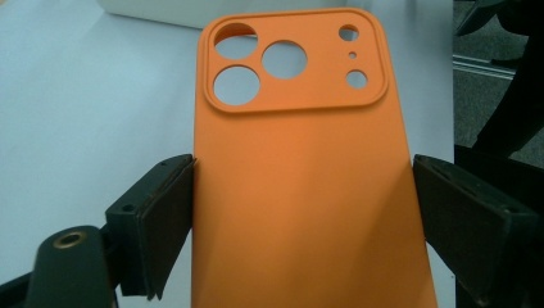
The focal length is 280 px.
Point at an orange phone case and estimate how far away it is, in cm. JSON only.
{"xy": [308, 240], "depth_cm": 8.0}
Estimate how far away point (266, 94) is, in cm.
9.3
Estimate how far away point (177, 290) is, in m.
0.175
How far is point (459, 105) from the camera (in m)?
1.066
